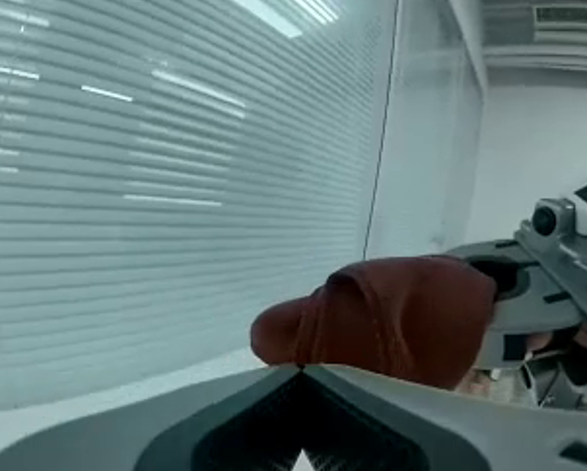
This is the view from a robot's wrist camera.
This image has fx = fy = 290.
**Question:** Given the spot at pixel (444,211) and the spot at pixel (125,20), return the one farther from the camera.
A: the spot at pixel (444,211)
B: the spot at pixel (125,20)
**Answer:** A

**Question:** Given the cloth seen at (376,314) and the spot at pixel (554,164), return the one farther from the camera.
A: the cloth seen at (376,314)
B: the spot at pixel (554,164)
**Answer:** B

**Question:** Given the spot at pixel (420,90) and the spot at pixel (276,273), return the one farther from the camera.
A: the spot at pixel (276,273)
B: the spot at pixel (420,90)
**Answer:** B

